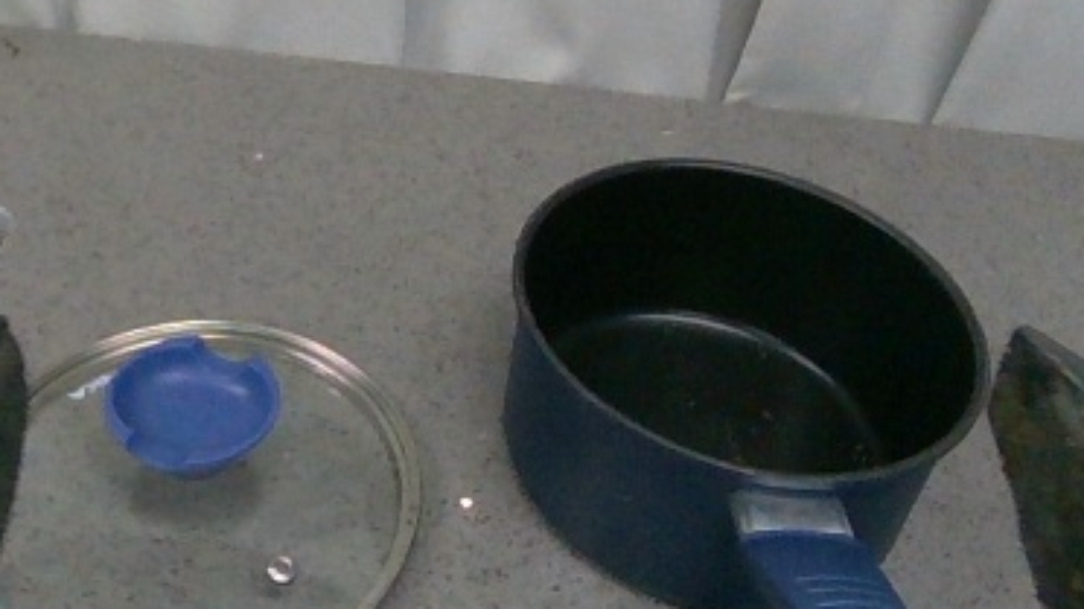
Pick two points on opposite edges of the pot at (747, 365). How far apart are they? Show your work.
Physical span ≈ 13.1 cm
Edges: (532, 498), (917, 493)
Apparent span = √((917 - 532)² + (498 - 493)²) = 385 px
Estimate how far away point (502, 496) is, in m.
0.447
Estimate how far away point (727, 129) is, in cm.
68.2
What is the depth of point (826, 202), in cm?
47.9
